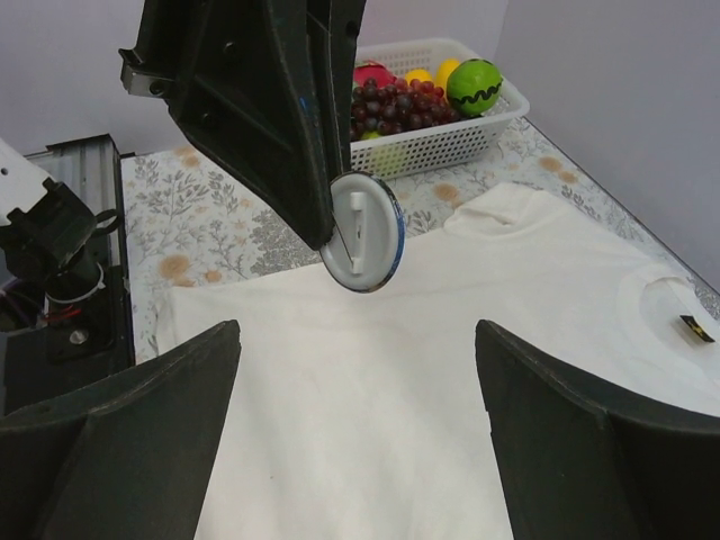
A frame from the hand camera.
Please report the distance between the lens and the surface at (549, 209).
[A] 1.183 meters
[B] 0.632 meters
[B]
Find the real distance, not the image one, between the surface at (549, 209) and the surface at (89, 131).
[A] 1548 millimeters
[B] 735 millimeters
[B]
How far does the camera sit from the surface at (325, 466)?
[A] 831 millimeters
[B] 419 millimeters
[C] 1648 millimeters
[B]
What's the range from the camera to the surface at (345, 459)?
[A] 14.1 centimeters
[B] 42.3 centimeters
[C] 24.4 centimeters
[B]
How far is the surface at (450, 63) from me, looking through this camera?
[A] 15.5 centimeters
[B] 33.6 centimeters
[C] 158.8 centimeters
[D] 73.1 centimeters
[D]
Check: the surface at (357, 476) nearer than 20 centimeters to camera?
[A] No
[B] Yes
[A]
